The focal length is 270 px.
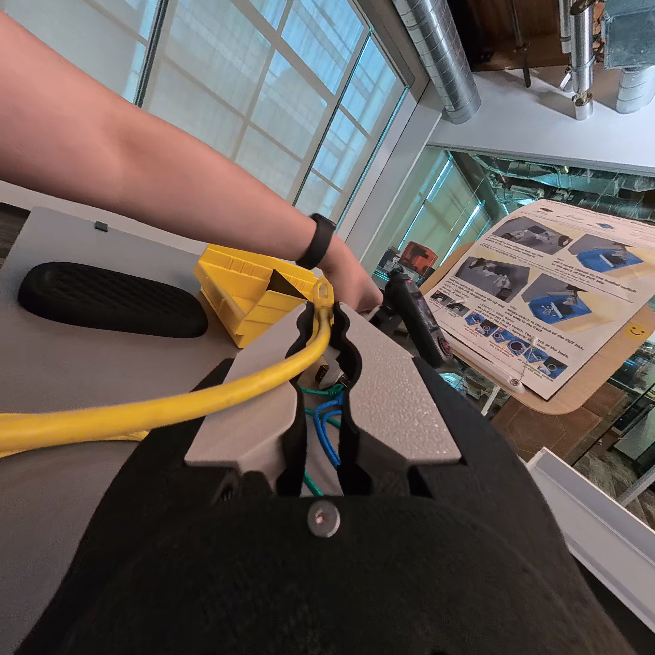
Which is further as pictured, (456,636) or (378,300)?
(378,300)

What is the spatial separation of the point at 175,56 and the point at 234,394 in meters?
3.054

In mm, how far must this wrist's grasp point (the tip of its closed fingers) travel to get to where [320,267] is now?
218

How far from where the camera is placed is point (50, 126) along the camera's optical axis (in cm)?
21.6

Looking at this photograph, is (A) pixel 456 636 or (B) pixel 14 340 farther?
(B) pixel 14 340

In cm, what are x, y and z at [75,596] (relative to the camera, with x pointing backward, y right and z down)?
(-4.5, -4.1, 4.4)

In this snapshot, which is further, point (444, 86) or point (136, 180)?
point (444, 86)

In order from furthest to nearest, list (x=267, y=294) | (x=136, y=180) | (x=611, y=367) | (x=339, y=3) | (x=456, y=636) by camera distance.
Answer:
(x=339, y=3) → (x=611, y=367) → (x=267, y=294) → (x=136, y=180) → (x=456, y=636)

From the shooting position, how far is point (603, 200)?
3353mm

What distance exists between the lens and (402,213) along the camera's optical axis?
12.069 feet

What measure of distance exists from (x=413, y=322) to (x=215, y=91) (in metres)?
2.958

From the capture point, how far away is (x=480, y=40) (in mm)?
2945

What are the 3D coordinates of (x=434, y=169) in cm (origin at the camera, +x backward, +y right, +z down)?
(-418.8, 163.0, -240.4)

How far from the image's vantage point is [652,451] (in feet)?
14.046

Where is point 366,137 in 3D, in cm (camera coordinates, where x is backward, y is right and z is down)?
(-329.1, 46.4, -226.9)

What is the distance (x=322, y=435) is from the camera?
0.290 m

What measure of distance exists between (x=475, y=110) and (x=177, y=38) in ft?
9.322

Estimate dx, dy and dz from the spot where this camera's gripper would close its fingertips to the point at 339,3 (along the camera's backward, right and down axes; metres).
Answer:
(-2.302, 0.113, -2.883)

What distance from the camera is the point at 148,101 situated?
2.096m

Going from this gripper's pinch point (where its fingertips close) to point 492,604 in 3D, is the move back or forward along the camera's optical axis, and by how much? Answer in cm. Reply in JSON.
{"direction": "back", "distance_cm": 11.3}

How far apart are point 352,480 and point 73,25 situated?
3009mm

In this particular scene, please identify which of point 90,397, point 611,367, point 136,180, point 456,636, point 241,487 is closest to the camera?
point 456,636

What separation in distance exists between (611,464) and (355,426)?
614.6 cm

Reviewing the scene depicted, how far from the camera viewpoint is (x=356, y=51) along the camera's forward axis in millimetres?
2733

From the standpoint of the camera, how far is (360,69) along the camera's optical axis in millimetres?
2845

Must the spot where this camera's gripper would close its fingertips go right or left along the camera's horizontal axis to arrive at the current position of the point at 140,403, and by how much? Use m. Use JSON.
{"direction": "left", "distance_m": 0.040}

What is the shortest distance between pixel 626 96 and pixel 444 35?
1457 mm
